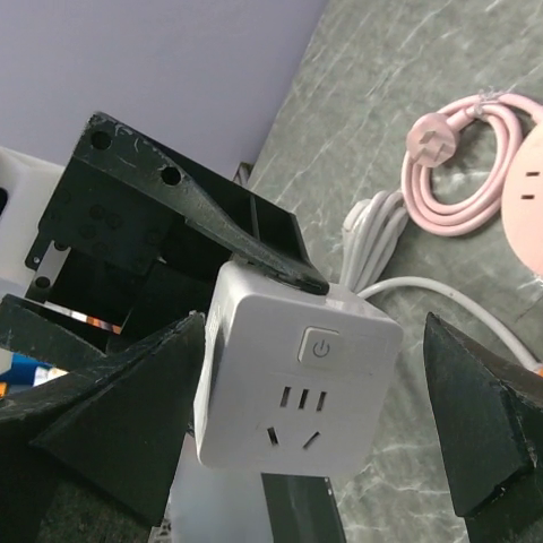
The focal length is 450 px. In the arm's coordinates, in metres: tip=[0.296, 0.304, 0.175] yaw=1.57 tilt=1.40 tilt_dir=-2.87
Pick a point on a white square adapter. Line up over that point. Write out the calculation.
White square adapter: at (298, 376)
Where the gripper would land: (311, 324)
Offset right in the picture ≈ 0.000 m
Offset up in the picture ≈ -0.018 m
Picture right, in the arm's axes = (cos(yaw), sin(yaw)) = (cos(1.57), sin(1.57)) = (0.001, 1.000)
Picture up, in the arm's axes = (-sin(yaw), cos(yaw)) = (-1.000, 0.001)
Move = offset right × picture right + offset up × picture up = 0.000 × (0.001, 1.000) + (-0.018) × (-1.000, 0.001) = (0.018, 0.000) m
New position = tip + move = (0.296, 0.304) + (0.018, 0.000) = (0.314, 0.304) m
Distance to move = √(0.018² + 0.000²) = 0.018 m
Lined up to begin with (within 0.02 m)? 0.018 < 0.02, so yes
